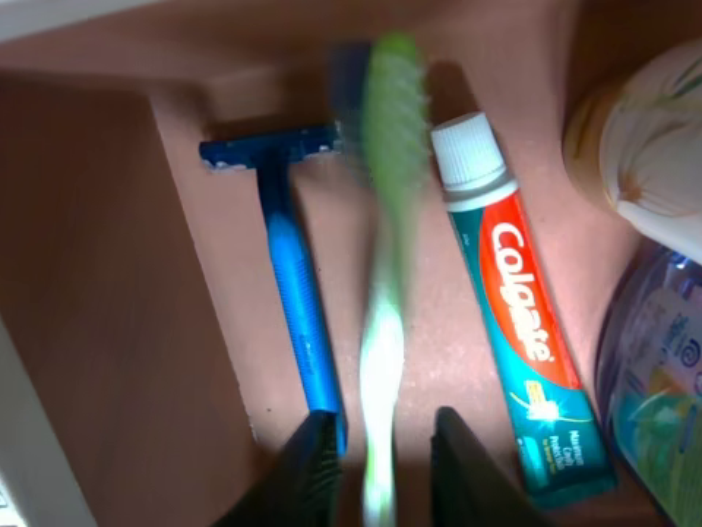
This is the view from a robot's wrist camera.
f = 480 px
Query: At what distance from the camera does the point at (40, 271) appear? Give it in meters. Tell me briefly.
Result: 0.095m from the camera.
Query: Please give distance of the point at (571, 340) from the point at (233, 464). Give it in meters. Tell me briefly.
Result: About 0.124m, straight-line.
Query: What is the distance between the camera and the point at (193, 302)? Give it in meters. Tell me briefly.
Result: It's roughly 0.154m from the lens.
